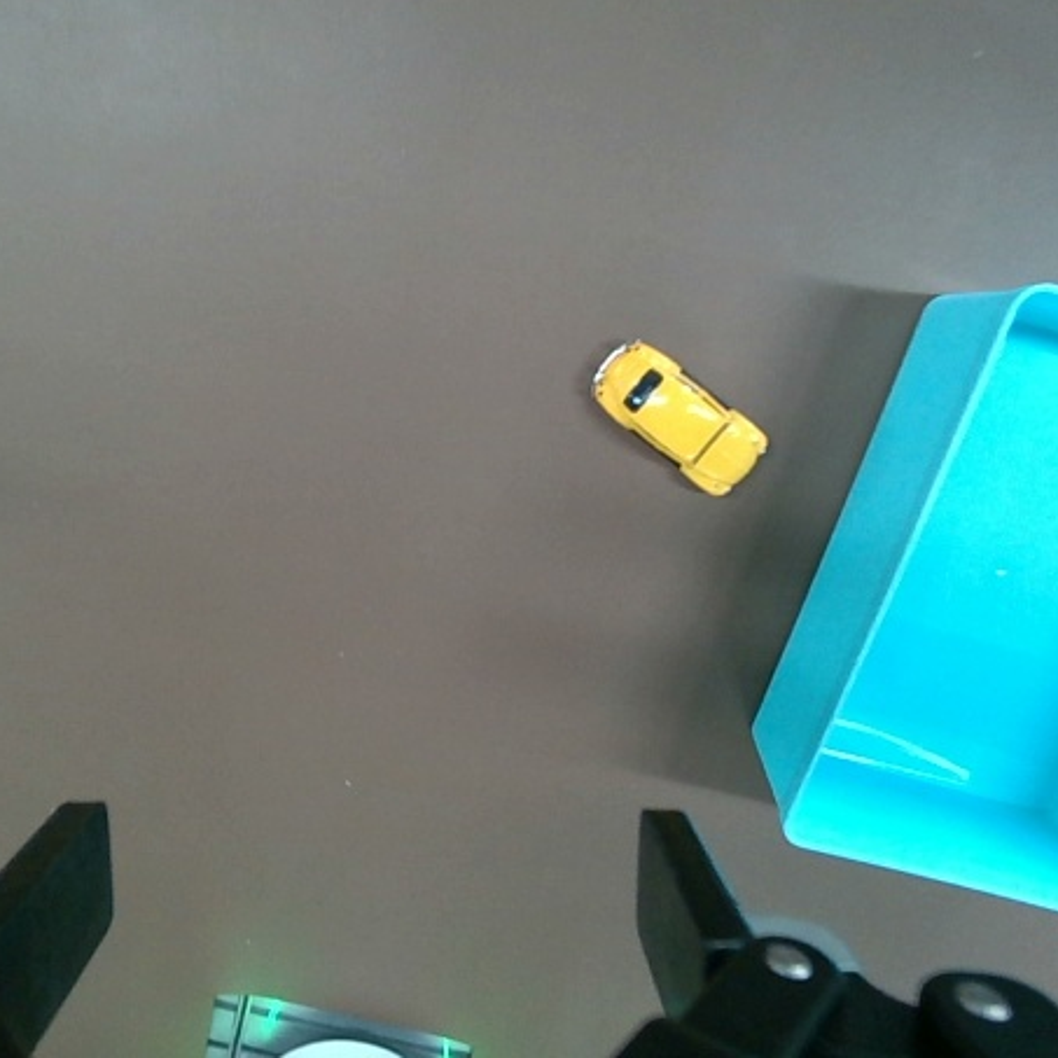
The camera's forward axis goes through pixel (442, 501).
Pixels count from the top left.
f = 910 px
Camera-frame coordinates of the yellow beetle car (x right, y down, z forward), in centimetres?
(11.2, -6.5, 51.0)
